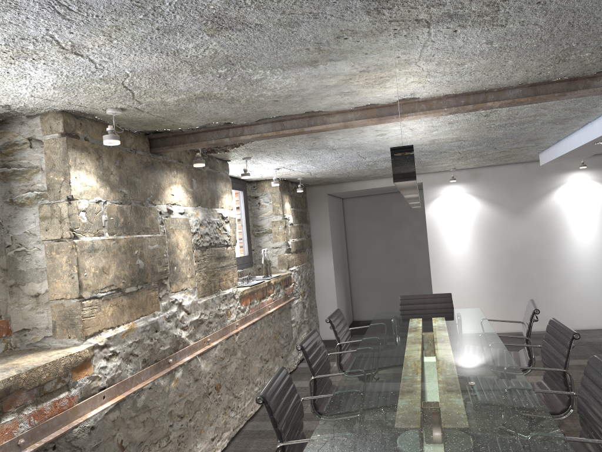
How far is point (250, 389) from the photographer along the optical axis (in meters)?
4.34

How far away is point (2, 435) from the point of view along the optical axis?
6.07ft

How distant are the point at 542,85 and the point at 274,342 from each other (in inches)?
137

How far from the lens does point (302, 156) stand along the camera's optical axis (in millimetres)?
4441

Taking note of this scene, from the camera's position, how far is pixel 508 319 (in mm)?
6681

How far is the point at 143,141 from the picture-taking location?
3.04 metres

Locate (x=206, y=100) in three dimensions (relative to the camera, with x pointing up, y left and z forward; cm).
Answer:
(58, 44, 243)

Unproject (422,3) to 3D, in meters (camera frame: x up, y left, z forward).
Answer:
(0.67, -0.37, 1.57)

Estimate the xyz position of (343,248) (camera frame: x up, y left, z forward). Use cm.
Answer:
(-35, -66, 815)

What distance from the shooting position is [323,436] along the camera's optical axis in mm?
2001

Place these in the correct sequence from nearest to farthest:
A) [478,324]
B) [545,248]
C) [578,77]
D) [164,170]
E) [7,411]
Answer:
[7,411]
[578,77]
[164,170]
[478,324]
[545,248]

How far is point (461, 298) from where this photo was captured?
22.4 feet

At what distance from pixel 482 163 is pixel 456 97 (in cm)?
382

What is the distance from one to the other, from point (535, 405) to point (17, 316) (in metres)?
2.31

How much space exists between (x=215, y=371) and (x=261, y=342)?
104cm

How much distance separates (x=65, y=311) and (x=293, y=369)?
3739mm

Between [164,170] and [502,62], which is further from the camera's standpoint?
[164,170]

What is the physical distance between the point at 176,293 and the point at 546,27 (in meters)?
2.44

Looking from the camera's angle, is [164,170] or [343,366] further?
[343,366]

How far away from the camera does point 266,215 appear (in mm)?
5989

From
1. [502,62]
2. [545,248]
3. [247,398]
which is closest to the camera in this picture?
[502,62]

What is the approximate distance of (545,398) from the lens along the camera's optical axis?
118 inches

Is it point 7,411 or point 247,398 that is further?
point 247,398
